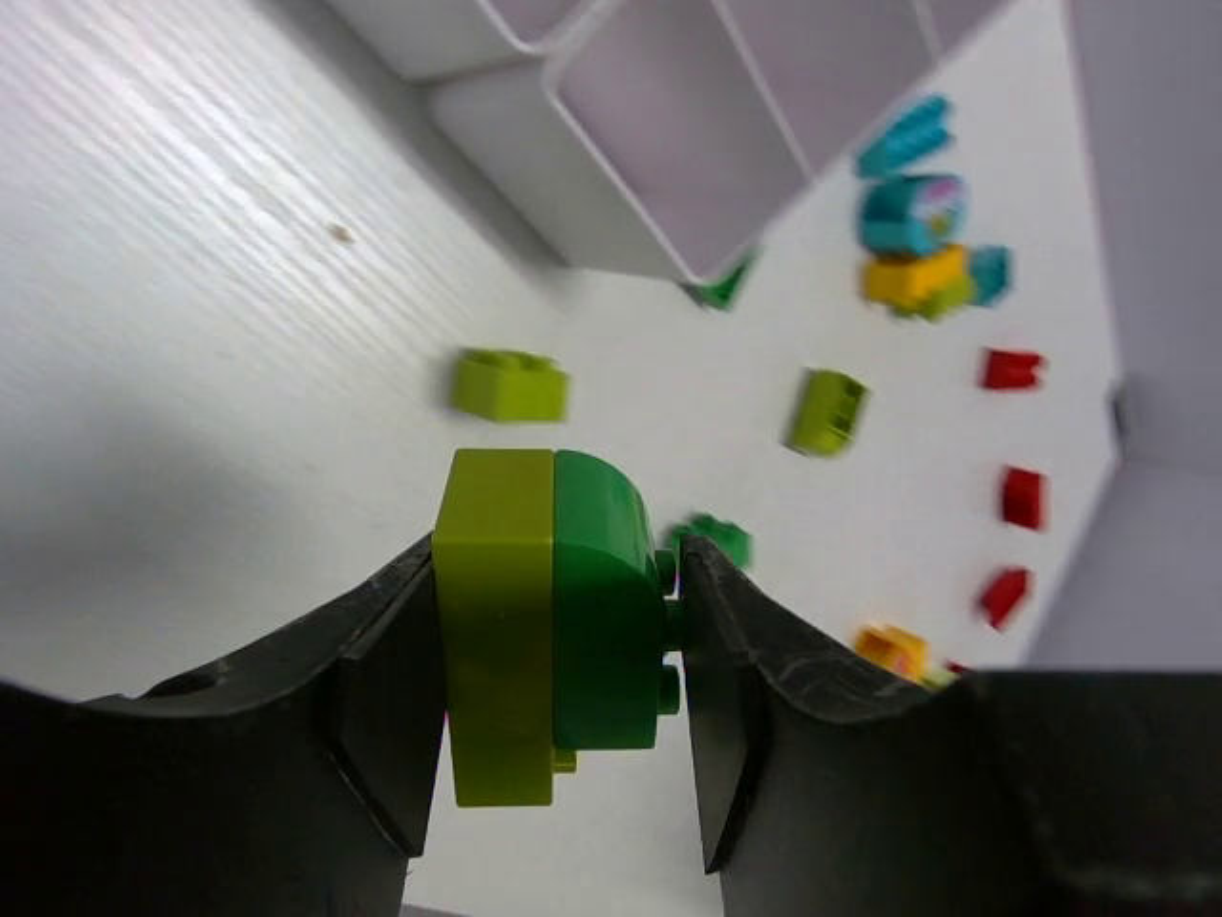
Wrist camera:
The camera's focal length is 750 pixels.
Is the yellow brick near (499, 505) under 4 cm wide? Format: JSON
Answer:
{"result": true}
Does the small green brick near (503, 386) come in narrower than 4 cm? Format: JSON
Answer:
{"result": true}
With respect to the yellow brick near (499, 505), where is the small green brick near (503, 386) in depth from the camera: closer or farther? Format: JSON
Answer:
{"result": "farther"}
